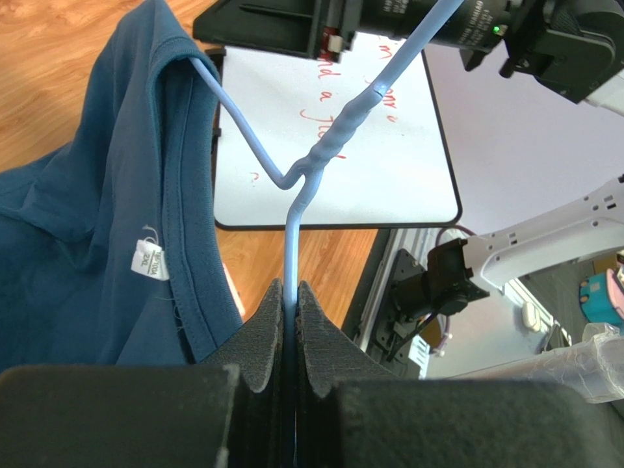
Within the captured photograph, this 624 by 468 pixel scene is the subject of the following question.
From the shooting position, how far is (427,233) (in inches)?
31.64

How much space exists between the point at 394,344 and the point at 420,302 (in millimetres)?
72

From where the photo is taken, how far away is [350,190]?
0.511 meters

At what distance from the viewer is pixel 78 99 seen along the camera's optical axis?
1.517ft

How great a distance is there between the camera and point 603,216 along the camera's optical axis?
45.6 cm

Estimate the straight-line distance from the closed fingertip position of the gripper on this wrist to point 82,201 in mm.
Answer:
299

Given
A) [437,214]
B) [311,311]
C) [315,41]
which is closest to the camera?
[311,311]

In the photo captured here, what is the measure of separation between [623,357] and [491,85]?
0.646 m

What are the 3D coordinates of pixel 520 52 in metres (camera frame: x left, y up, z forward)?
(-0.136, 0.118, 0.280)

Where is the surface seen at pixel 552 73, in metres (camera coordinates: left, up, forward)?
(-0.158, 0.106, 0.285)

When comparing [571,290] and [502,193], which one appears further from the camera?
[571,290]

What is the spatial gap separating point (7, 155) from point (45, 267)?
12.5 centimetres

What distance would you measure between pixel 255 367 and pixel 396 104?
1.815 ft

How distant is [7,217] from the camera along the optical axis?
0.345 meters

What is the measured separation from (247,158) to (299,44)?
0.269m

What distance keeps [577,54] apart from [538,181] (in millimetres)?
544

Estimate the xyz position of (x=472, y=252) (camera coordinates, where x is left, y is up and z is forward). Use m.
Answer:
(-0.212, -0.025, 0.567)

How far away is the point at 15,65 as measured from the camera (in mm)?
430

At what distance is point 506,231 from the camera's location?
543 mm

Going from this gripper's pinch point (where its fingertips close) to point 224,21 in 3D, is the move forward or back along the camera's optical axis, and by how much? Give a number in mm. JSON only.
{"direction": "forward", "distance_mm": 108}

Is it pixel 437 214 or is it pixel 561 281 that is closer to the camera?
pixel 437 214

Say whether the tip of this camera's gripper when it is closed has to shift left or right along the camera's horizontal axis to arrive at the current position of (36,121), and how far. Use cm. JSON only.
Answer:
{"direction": "left", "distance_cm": 27.7}

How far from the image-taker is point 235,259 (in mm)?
513

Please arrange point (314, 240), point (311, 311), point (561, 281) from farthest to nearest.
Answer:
point (561, 281) → point (314, 240) → point (311, 311)

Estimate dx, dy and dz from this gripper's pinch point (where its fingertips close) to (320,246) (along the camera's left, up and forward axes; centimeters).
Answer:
(-1.9, 0.2, 46.9)

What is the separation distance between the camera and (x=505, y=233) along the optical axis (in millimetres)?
542

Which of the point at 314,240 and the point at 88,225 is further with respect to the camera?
the point at 314,240
